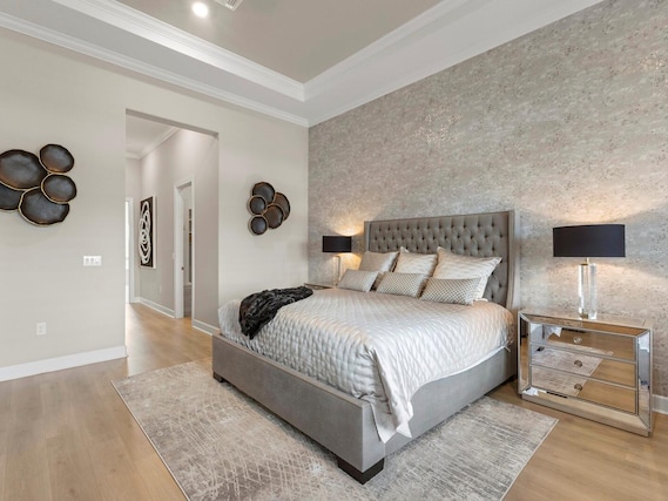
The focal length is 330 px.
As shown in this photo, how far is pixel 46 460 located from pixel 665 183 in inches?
169

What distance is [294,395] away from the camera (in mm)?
1993

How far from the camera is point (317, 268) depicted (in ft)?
16.9

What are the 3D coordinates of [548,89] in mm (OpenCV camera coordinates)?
(1837, -1380, 2910)

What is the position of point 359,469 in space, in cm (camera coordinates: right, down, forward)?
(12, 107, 161)

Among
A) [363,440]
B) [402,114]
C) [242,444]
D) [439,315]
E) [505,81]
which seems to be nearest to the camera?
[363,440]

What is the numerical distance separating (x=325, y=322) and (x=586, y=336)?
182 centimetres

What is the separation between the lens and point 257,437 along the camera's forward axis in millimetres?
2018

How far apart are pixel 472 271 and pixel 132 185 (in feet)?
22.3

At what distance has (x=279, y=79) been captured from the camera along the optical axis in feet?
13.5

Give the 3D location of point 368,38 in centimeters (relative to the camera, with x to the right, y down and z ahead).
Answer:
(34, -218, 341)

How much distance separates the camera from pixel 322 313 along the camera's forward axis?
2.22m

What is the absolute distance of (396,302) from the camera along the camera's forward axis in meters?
2.80

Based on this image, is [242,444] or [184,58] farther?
[184,58]

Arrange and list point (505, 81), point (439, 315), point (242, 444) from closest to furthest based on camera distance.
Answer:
point (242, 444) → point (439, 315) → point (505, 81)

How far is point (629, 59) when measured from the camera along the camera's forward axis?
2.55 metres

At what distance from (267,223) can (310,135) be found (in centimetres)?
169

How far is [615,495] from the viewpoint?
1.62 metres

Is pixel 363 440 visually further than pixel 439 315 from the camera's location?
No

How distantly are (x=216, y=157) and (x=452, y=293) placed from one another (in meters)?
3.38

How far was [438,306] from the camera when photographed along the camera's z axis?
2.63 meters

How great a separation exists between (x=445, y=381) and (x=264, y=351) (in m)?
1.24

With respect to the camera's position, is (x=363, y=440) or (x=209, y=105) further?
(x=209, y=105)
